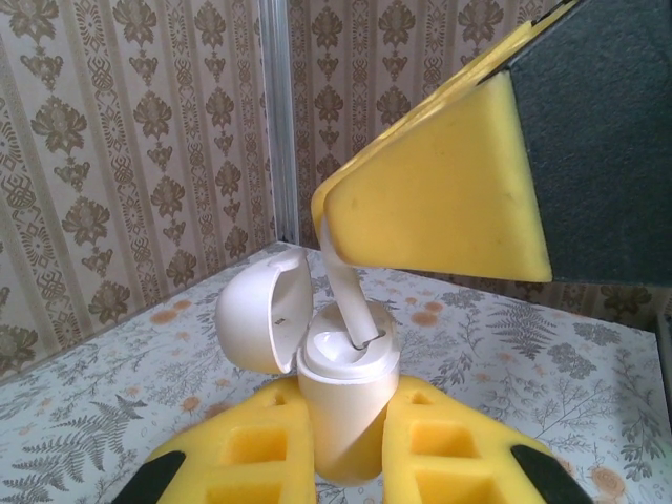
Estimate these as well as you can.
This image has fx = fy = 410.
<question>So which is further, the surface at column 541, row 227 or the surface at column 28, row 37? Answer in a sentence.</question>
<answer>Of the two, the surface at column 541, row 227 and the surface at column 28, row 37, the farther is the surface at column 28, row 37.</answer>
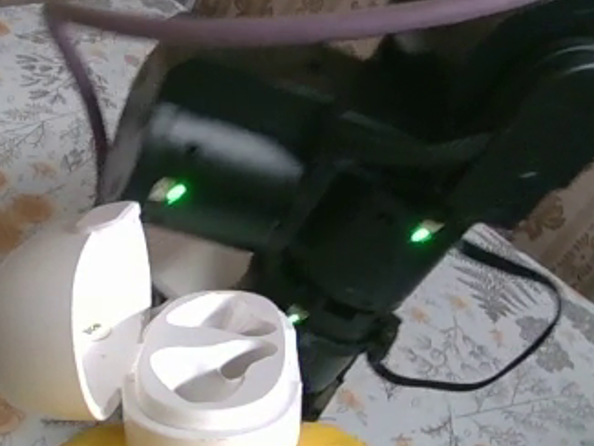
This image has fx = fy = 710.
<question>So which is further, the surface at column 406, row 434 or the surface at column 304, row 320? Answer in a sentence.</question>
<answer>Of the two, the surface at column 406, row 434 and the surface at column 304, row 320, the farther is the surface at column 406, row 434.</answer>
